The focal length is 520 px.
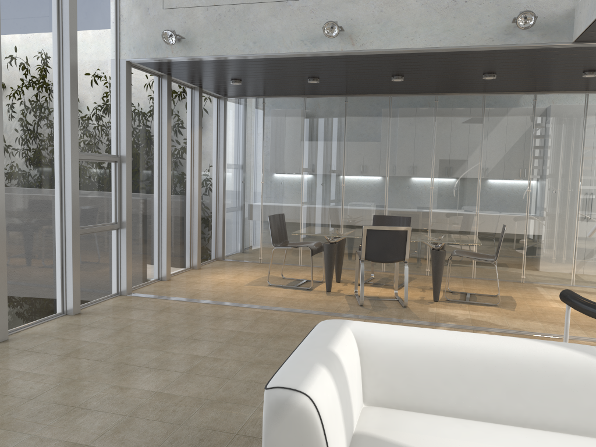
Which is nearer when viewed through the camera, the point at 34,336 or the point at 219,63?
the point at 34,336

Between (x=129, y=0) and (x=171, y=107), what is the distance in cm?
145

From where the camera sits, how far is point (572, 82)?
21.0 feet

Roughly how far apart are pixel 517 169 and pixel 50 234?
6.05 metres

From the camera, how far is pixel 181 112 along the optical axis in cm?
730

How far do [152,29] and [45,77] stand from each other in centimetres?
138

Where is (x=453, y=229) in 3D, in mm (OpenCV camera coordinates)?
(2298, 82, 7646)

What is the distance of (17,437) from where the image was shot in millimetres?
2789

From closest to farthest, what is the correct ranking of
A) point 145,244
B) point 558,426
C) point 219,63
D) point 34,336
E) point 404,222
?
point 558,426 → point 34,336 → point 219,63 → point 145,244 → point 404,222

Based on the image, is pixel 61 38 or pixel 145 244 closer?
pixel 61 38

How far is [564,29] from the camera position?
15.1 ft

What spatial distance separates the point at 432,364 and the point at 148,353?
8.39 ft

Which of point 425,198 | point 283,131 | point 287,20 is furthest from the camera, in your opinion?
point 283,131

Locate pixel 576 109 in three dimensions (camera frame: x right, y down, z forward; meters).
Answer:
(3.83, -1.57, 7.10)

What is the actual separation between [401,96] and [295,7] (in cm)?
300

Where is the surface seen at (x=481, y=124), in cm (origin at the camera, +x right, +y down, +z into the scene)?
(264, -142, 745)

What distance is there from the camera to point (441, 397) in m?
2.36

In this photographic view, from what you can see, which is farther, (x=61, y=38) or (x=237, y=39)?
(x=237, y=39)

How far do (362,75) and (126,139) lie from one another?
291 centimetres

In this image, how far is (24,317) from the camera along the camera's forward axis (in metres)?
4.69

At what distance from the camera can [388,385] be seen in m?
2.42

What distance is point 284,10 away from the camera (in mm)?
5260

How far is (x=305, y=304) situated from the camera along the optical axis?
230 inches
